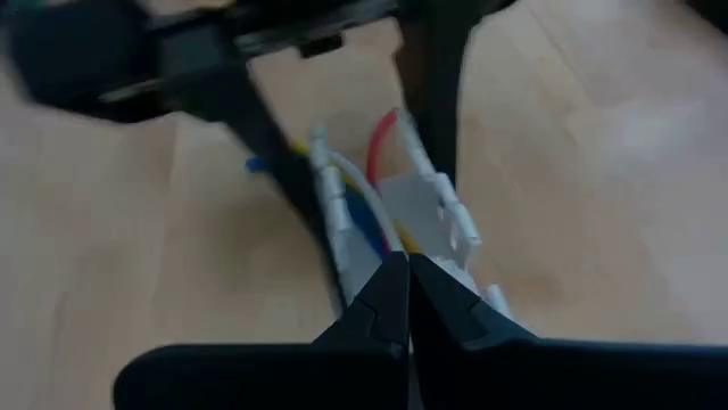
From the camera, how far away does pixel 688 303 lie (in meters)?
0.145

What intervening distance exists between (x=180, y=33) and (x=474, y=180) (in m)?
0.136

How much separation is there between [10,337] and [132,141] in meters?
0.112

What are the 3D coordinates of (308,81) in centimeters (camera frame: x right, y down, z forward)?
(-3.7, -7.8, 22.9)

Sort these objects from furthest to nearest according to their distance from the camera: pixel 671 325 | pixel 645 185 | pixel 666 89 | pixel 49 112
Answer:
pixel 49 112
pixel 666 89
pixel 645 185
pixel 671 325

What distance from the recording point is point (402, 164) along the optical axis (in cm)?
18.9

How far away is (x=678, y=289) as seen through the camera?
0.147 meters

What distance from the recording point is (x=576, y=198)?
0.567 ft

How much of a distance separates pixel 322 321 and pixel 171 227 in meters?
0.092

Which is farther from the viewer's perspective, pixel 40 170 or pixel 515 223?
pixel 40 170

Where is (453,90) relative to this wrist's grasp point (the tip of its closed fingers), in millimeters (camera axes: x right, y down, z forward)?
(21, -63, 32)

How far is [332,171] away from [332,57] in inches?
5.17

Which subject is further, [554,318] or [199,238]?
[199,238]

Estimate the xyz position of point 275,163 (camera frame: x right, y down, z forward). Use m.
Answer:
(-0.033, -0.015, 0.131)

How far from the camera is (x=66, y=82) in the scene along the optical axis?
0.330 ft

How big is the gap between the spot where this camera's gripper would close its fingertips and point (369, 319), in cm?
4.4

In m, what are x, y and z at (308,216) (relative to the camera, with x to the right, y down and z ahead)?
(-0.023, 0.004, 0.142)

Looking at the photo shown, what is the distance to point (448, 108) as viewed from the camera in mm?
144

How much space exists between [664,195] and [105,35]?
0.226 metres

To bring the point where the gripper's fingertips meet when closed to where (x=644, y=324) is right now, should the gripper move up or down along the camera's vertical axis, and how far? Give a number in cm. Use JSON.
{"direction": "down", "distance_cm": 2.7}

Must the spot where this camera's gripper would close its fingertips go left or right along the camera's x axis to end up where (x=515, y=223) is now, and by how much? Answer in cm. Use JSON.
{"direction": "right", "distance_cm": 5.6}

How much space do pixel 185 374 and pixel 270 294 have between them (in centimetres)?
12.7

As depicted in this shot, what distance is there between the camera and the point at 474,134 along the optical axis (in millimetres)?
197

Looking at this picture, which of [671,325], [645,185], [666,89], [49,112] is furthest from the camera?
[49,112]

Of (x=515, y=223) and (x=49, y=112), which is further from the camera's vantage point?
(x=49, y=112)

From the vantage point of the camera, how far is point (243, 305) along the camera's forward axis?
0.158 m

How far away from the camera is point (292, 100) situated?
220 mm
